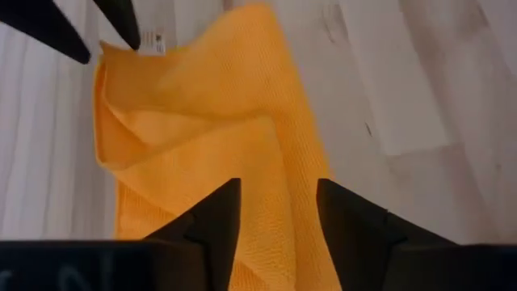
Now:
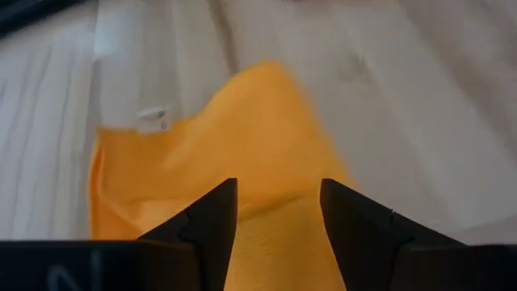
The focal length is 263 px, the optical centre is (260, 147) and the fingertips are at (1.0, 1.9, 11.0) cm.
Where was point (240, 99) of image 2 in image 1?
[230, 35]
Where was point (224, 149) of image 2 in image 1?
[213, 76]
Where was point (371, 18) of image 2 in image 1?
out of view
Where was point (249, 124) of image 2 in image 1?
[236, 57]
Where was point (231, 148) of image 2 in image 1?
[219, 76]
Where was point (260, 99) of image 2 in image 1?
[248, 38]
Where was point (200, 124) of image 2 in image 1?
[192, 53]
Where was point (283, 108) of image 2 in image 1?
[267, 49]
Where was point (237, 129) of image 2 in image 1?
[226, 61]
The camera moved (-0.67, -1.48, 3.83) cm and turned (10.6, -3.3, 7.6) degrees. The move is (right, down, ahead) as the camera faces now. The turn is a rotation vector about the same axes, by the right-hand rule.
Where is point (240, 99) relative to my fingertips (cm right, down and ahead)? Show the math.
Same point in image 1: (230, 35)
Lens distortion: small
Corrected for the turn = (230, 35) rotated by (-10.6, 3.3, -7.6) degrees = (236, 93)
Parallax in y = 93 - 99 = -6 px, too small to triangulate
Depth ≈ 18.3 cm
Right of the camera = (x - centre x) × depth / focal length = (240 - 260) × 18.3 / 263 = -1.4 cm
Down from the camera = (y - centre y) × depth / focal length = (99 - 147) × 18.3 / 263 = -3.3 cm
Offset = (right, down, depth) - fingertips = (-1.4, -3.3, 18.3) - (1.0, 1.9, 11.0) = (-2.4, -5.2, 7.3) cm
Is that point where the fingertips would close? no
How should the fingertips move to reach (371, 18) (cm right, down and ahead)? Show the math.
Same point in image 1: out of view, so can't triangulate
Depth ≈ 19.6 cm
Right of the camera ≈ 8.4 cm
Down from the camera ≈ -9.8 cm
Offset = (right, down, depth) - fingertips = (8.4, -9.8, 19.6) - (1.0, 1.9, 11.0) = (7.4, -11.7, 8.6) cm
Is that point where the fingertips would close? no
